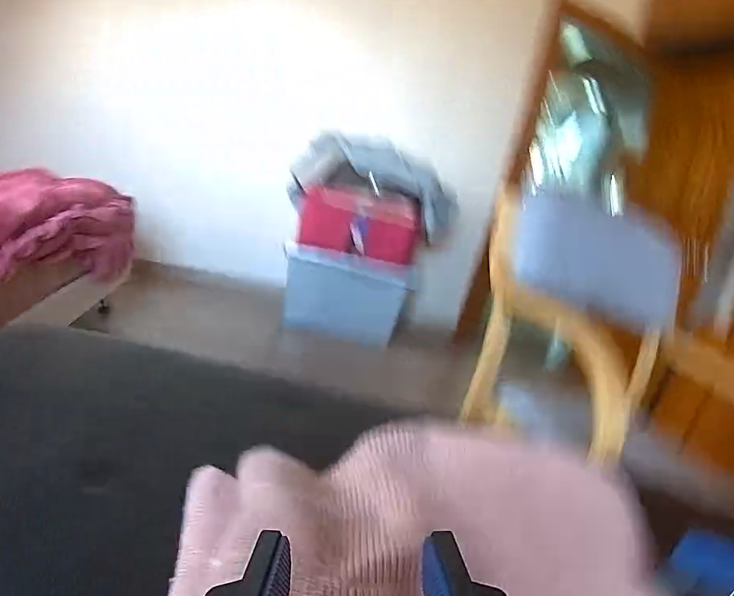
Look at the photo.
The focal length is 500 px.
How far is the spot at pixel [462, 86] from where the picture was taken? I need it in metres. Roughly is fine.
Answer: 2.3 m or so.
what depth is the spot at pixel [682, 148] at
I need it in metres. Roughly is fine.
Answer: 2.2 m, roughly.
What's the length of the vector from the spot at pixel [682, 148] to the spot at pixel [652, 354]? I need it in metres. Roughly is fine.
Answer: Around 1.8 m, point to point.
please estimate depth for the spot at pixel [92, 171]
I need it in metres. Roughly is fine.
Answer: Maybe 2.2 m.
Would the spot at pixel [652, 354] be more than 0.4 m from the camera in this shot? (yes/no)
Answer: yes
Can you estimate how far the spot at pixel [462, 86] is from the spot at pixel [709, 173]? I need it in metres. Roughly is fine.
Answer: 1.3 m
